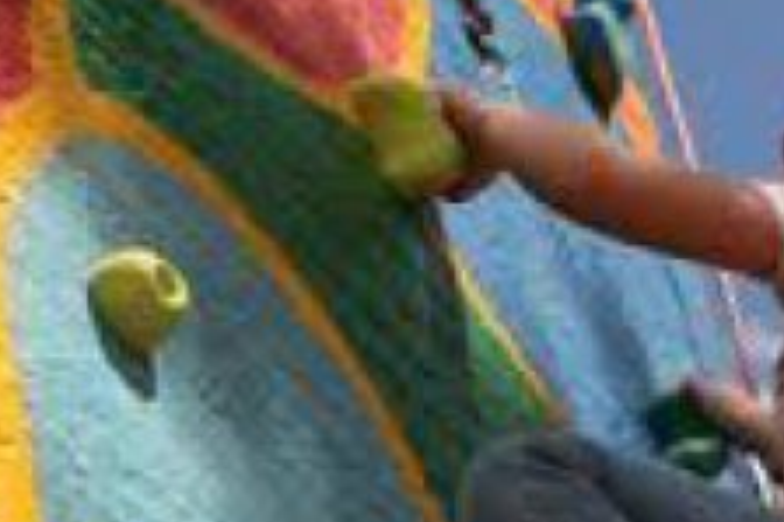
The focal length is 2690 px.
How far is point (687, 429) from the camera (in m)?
2.895
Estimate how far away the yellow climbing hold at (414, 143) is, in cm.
223.2
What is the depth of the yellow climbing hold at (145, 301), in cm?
169.9
